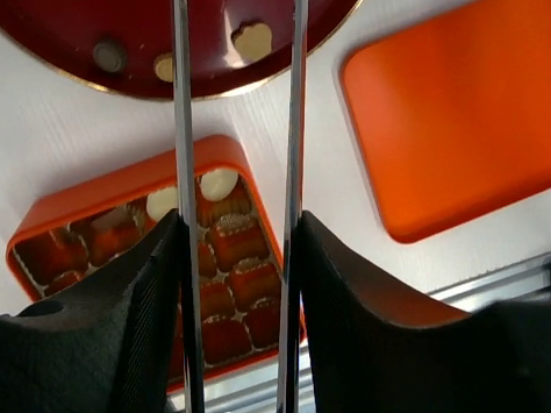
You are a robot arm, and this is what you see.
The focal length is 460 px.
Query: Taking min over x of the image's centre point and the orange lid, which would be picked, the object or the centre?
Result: The centre.
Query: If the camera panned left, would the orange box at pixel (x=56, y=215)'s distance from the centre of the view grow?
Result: No.
